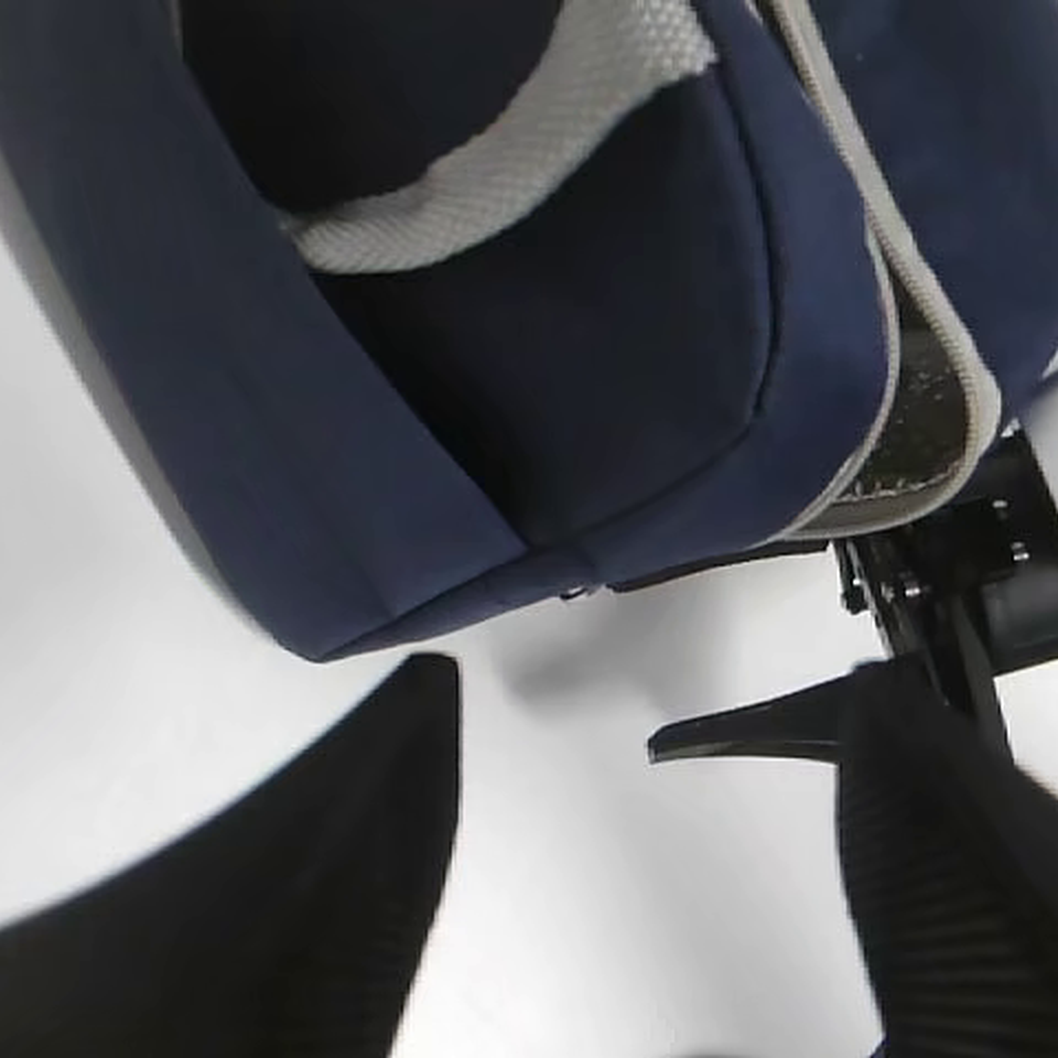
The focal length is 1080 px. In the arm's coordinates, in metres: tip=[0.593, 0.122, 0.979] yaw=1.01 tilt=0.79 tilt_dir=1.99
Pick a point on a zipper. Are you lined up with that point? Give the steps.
Zipper: pixel (940, 318)
Spot straight below the gripper: (275, 775)
Gap right in the image ≈ 0.095 m
Gap up in the image ≈ 0.095 m
Image right, in the arm's axes = (cos(yaw), sin(yaw)) = (cos(1.01), sin(1.01)) = (0.532, 0.847)
Image up, in the arm's axes = (-sin(yaw), cos(yaw)) = (-0.847, 0.532)
Move = gap right · image right + gap up · image up = 0.095 · (0.532, 0.847) + 0.095 · (-0.847, 0.532) = (-0.030, 0.131) m
Goal = tip + move = (0.593, 0.122) + (-0.030, 0.131) = (0.563, 0.253) m
Length of the move = √((-0.030)² + 0.131²) = 0.134 m
Lined up (within 0.02 m)? 0.134 ≥ 0.02, so no
